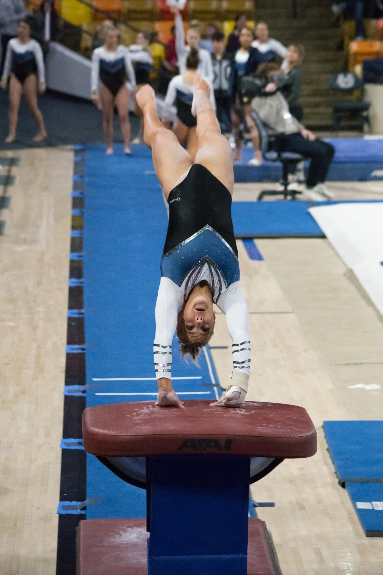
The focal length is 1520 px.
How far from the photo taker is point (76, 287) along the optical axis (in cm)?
1175

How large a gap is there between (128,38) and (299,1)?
13.4 feet

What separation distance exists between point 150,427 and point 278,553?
55.8 inches

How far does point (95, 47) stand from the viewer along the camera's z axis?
1009 inches

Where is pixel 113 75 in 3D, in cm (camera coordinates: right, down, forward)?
(-95, -259, 1864)

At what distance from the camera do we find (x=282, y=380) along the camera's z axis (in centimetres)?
885

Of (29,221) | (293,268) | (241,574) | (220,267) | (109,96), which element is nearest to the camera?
(241,574)

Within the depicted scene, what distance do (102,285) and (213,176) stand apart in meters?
4.60

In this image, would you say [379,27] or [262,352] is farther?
[379,27]

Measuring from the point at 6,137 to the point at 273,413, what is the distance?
688 inches

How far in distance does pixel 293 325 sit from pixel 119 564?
4879mm

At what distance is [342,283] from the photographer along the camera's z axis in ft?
39.6

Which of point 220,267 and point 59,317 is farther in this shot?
point 59,317

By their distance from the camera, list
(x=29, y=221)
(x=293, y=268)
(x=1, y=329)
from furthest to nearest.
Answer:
(x=29, y=221) → (x=293, y=268) → (x=1, y=329)

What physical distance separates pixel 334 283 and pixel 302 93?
15.9 meters

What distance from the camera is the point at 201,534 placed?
17.0ft

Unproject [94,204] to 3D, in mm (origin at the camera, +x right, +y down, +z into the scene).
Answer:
(-1040, -885, 16359)

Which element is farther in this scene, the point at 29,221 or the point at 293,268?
the point at 29,221

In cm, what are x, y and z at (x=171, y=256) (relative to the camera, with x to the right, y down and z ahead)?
(-8, -13, 636)

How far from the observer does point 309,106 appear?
89.6ft

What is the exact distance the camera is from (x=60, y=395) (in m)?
8.45

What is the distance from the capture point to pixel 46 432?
773cm

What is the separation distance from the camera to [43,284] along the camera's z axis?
11914 millimetres
